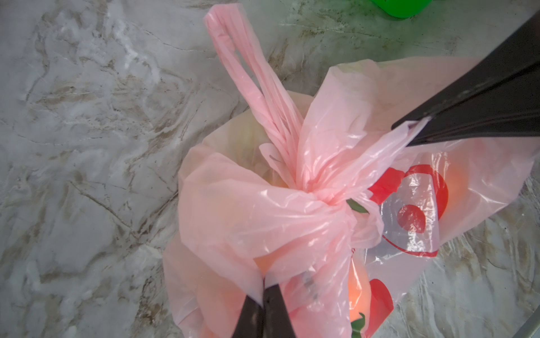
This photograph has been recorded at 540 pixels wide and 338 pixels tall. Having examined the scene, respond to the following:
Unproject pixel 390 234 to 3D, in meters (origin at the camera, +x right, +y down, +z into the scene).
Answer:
(0.100, 0.042, 0.153)

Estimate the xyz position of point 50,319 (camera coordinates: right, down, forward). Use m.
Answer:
(-0.223, 0.134, 0.194)

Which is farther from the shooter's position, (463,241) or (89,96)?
(89,96)

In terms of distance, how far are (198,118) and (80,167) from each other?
14.6cm

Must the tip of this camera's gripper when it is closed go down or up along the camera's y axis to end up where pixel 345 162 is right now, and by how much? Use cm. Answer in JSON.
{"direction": "up", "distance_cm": 5.8}

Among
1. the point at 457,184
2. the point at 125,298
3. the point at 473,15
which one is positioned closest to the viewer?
the point at 457,184

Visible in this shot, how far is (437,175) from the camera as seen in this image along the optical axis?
0.152 m

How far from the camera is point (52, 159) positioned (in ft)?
0.733

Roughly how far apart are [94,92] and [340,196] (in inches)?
12.28

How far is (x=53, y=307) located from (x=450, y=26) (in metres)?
0.571

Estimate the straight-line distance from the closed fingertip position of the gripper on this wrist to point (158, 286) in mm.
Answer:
164

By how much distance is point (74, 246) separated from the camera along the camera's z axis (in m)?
0.206

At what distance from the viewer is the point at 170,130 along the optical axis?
0.230m

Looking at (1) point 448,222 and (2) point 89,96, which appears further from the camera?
(2) point 89,96

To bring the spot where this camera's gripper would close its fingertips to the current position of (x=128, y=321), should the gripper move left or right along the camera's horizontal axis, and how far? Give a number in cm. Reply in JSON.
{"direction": "left", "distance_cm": 14.1}

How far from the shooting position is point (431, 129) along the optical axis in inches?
3.43

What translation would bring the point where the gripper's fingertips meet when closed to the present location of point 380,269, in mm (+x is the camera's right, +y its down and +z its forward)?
(96, 20, 65)

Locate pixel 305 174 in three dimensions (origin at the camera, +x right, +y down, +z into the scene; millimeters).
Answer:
(20, -2, 96)

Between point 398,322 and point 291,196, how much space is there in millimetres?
211

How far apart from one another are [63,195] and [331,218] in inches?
11.46

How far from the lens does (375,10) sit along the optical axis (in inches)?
10.29

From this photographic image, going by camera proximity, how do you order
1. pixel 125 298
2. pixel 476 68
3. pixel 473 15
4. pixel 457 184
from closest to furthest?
pixel 476 68
pixel 457 184
pixel 125 298
pixel 473 15

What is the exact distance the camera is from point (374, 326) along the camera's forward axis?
0.496 feet

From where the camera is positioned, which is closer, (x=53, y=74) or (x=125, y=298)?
(x=125, y=298)

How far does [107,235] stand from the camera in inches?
8.21

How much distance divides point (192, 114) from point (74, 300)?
22.4cm

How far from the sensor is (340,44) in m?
0.252
